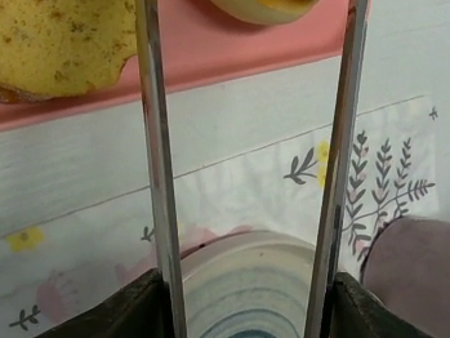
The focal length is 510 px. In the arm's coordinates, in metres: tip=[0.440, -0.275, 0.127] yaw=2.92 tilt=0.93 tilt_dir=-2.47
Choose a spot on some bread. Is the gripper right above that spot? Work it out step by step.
Bread: pixel (10, 7)
Going straight down, the gripper lands at: (106, 224)
Gap right in the picture: about -0.038 m
Gap up in the picture: about 0.084 m
Picture right, in the arm's axes = (cos(yaw), sin(yaw)) = (cos(2.92), sin(2.92)) = (-0.976, 0.220)
Picture up, in the arm's axes = (-sin(yaw), cos(yaw)) = (-0.220, -0.976)
Move = gap right * picture right + gap up * picture up = -0.038 * (-0.976, 0.220) + 0.084 * (-0.220, -0.976) = (0.019, -0.090) m
Target = tip + move = (0.440, -0.275) + (0.019, -0.090) = (0.459, -0.365) m
Distance to move = sqrt(0.019^2 + (-0.090)^2) = 0.092 m
Lined up (within 0.02 m)? 0.092 >= 0.02, so no
